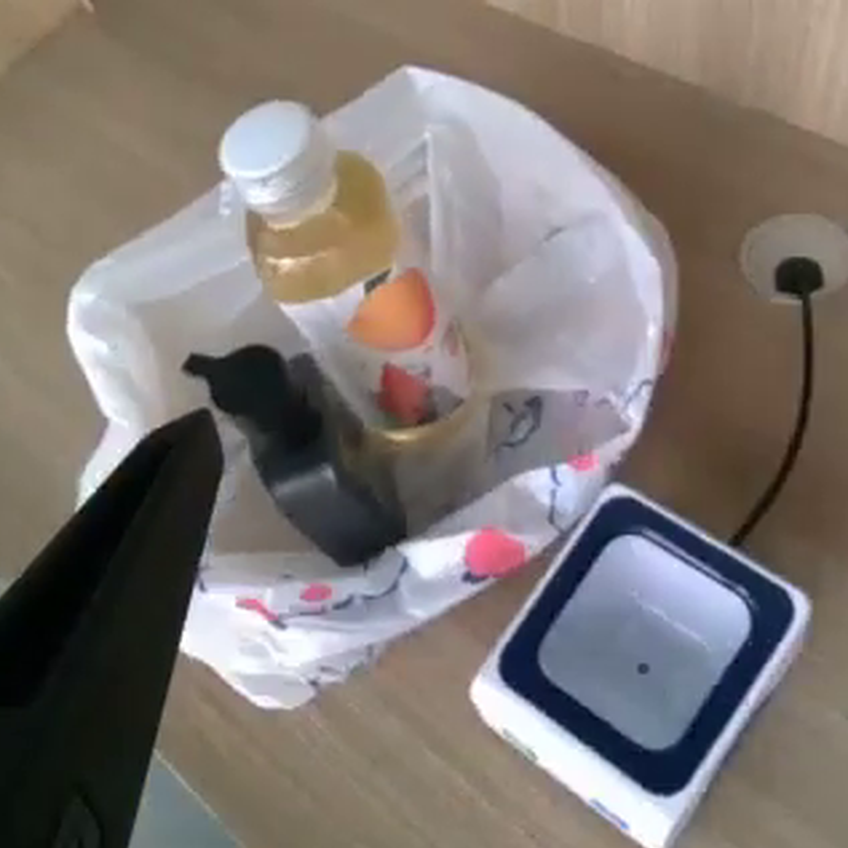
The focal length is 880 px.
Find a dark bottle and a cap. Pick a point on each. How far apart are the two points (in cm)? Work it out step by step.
Dark bottle: at (327, 485), depth ≈ 34.8 cm
Cap: at (274, 148), depth ≈ 31.3 cm
Gap across the image ≈ 12.2 cm
Depth gap = 34.8 - 31.3 = 3.5 cm
Straight-line distance = √(gap across the image² + depth gap²) = √(12.2² + 3.5²) = 12.7 cm
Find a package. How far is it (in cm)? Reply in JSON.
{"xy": [549, 255], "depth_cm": 45.2}
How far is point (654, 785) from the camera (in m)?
0.315
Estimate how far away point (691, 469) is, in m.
0.426
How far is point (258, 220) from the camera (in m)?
0.339
